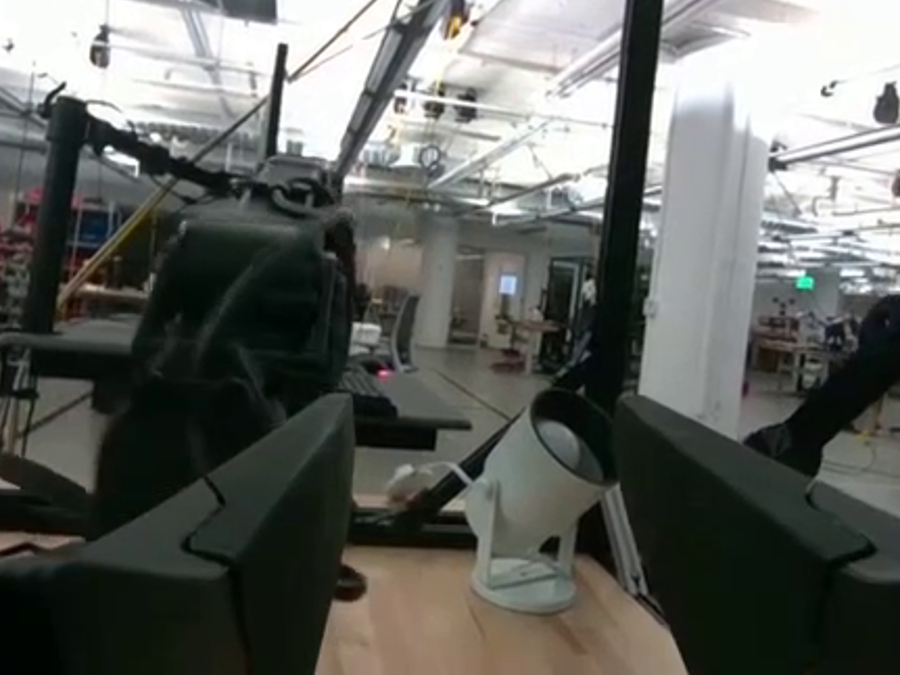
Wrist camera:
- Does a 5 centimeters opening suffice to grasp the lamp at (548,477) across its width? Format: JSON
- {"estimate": false}
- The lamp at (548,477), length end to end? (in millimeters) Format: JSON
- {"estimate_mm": 217}
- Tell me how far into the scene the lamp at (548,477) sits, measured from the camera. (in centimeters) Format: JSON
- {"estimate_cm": 61}
